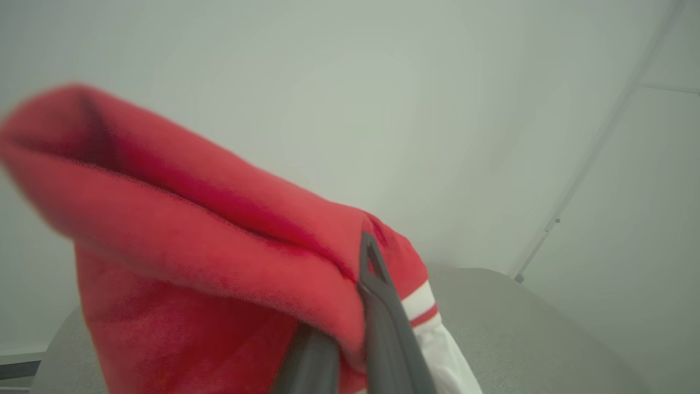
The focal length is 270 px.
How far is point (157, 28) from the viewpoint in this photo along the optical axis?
36.2cm

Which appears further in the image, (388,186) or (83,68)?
(388,186)

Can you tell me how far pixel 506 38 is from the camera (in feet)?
1.862

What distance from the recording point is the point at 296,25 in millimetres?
435

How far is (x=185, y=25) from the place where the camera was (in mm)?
373

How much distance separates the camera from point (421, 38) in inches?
20.33

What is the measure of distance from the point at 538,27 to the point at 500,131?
0.754 feet

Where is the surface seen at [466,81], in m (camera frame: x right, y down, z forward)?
(0.263, -0.306, 0.596)

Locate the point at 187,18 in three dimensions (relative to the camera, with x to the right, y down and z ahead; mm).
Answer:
(-229, -284, 370)

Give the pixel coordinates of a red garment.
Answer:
[208, 246]

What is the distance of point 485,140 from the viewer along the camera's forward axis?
26.42 inches

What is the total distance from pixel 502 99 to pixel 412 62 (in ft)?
0.859

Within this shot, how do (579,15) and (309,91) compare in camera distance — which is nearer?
(309,91)

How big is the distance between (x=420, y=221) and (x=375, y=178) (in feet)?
0.614

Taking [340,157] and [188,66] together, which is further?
[340,157]

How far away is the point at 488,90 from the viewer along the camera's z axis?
0.618m

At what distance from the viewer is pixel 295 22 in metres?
0.432

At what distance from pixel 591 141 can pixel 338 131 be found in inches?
31.71
